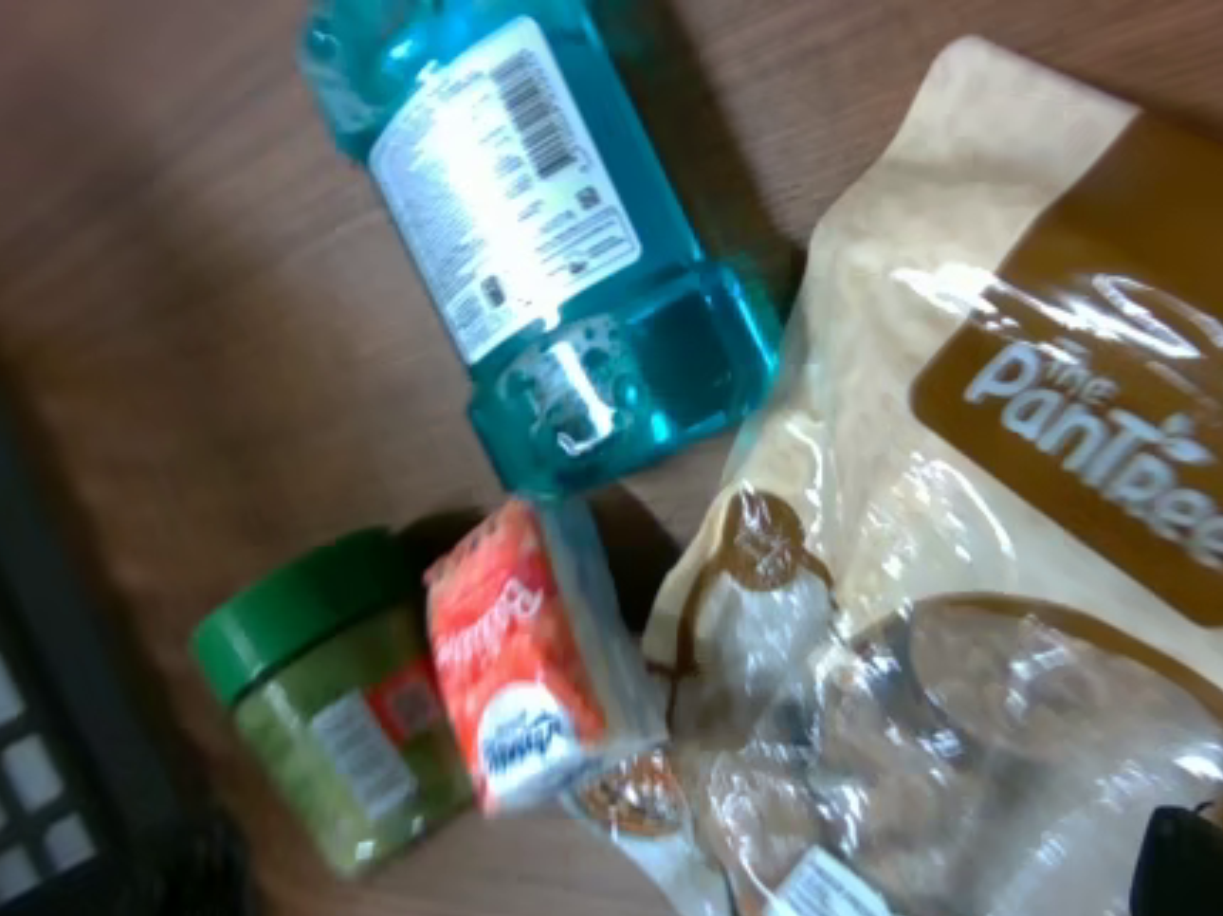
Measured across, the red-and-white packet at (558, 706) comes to 5 centimeters.
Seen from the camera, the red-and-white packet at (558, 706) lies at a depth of 22 centimeters.
